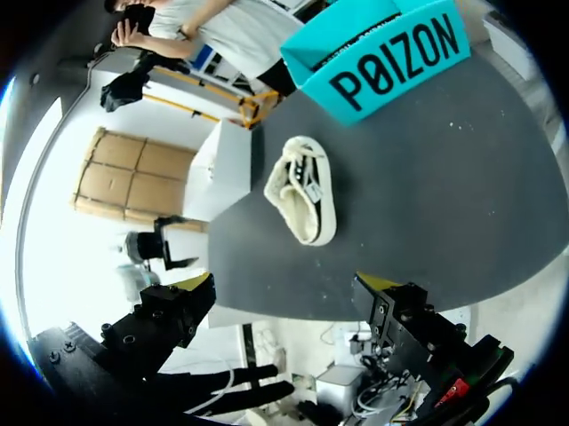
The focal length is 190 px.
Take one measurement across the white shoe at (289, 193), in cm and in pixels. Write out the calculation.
True size ≈ 13.4 cm
Edges: (265, 196), (330, 188)
Size in pixels = √((330 - 265)² + (196 - 188)²) = 65 px
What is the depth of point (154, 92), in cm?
147.7
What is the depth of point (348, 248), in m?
0.327
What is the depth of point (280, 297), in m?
0.429
